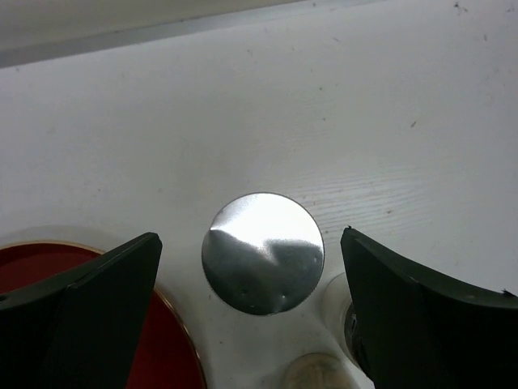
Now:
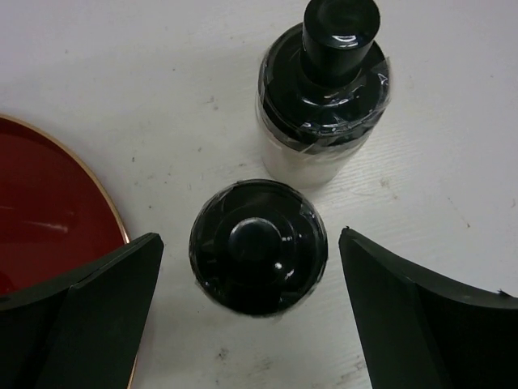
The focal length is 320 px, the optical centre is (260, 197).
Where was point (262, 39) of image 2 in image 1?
[330, 204]
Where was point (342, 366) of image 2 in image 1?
out of view
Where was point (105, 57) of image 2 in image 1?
[193, 202]
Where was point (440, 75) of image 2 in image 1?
[481, 258]
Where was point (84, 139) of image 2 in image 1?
[169, 275]
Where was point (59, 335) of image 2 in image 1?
on the gripper
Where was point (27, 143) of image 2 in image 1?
hidden
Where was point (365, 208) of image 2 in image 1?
hidden
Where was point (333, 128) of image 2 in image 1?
out of view
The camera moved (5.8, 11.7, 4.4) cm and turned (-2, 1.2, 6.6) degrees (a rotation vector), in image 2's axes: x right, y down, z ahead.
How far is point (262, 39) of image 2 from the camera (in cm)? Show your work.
Same point in image 1: (330, 204)
Lens distortion: small
Corrected for the turn = (330, 204) rotated by (2, -1.2, -6.6) degrees = (323, 185)
Parallax in y = 185 - 39 = 146 px
Pixels from centre = 185 - 197 = -12 px
Depth = (focal length · move down - pixels from centre · move ahead) / parallax = (320 · 11.7 - (-12) · 4.4) / 146 = (3744 - (-52.8)) / 146 = 3796.8 / 146 = 26.0 cm
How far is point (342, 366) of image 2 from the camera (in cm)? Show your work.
Same point in image 1: out of view, so can't triangulate
Depth ≈ 22.0 cm
